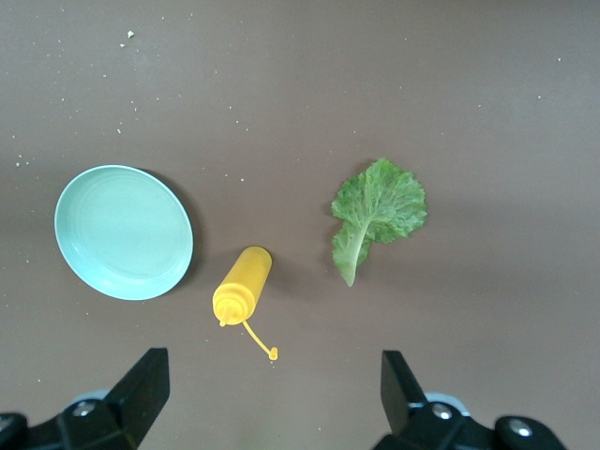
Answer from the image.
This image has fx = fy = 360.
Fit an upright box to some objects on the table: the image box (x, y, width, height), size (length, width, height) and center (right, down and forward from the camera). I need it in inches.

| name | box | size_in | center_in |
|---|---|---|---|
| yellow squeeze bottle | [213, 247, 65, 113] | [3.6, 1.7, 6.1] | [-1.9, 3.1, 17.9] |
| green lettuce leaf | [332, 158, 95, 128] | [5.9, 4.1, 1.3] | [3.6, -0.4, 19.0] |
| light blue plate | [54, 165, 139, 135] | [7.6, 7.3, 0.9] | [-9.8, 0.6, 20.5] |

